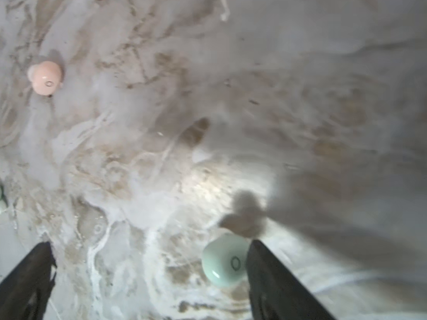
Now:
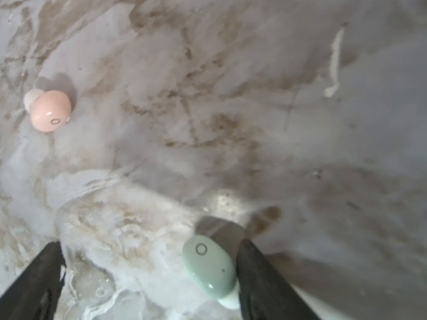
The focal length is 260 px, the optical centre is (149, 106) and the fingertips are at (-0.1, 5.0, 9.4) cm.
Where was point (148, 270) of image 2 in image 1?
[128, 199]
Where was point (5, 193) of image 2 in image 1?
[24, 160]
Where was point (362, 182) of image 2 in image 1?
[256, 81]
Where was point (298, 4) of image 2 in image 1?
out of view
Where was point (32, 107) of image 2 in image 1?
[33, 76]
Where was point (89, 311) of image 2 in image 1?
[91, 250]
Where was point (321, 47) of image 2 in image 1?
out of view
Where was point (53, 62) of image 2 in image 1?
[47, 42]
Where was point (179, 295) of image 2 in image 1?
[152, 214]
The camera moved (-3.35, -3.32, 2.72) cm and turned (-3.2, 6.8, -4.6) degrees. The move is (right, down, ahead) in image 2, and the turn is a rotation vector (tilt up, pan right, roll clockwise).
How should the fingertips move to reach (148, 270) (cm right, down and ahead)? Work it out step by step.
Same point in image 1: (128, 199)
Lens distortion: small
Corrected for the turn = (128, 199) rotated by (3.2, -6.8, 4.6) degrees = (90, 181)
Disparity in y = 181 - 270 = -89 px
Pixels from centre = 181 - 106 = 75 px
Depth = (focal length * move down - pixels from centre * move ahead) / disparity = (260 * (-3.32) - 75 * 2.72) / (-89) = (-863.2 - 204) / (-89) = -1067.2 / (-89) = 12.0 cm
Right of the camera ≈ -0.1 cm
Down from the camera ≈ 7.1 cm
From the fingertips = (right, down, depth) - fingertips = (-0.1, 7.1, 12.0) - (-0.1, 5.0, 9.4) = (0.0, 2.1, 2.6) cm
Between the fingers? no
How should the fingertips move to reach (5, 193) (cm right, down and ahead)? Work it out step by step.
Same point in image 1: (24, 160)
Lens distortion: small
Corrected for the turn = (24, 160) rotated by (3.2, -6.8, 4.6) degrees = (-19, 136)
Disparity in y = 136 - 193 = -57 px
Pixels from centre = 136 - 106 = 30 px
Depth = (focal length * move down - pixels from centre * move ahead) / disparity = (260 * (-3.32) - 30 * 2.72) / (-57) = (-863.2 - 81.6) / (-57) = -944.8 / (-57) = 16.6 cm
Right of the camera ≈ -9.2 cm
Down from the camera ≈ 5.2 cm
From the fingertips = (right, down, depth) - fingertips = (-9.2, 5.2, 16.6) - (-0.1, 5.0, 9.4) = (-9.1, 0.2, 7.2) cm
Between the fingers? no
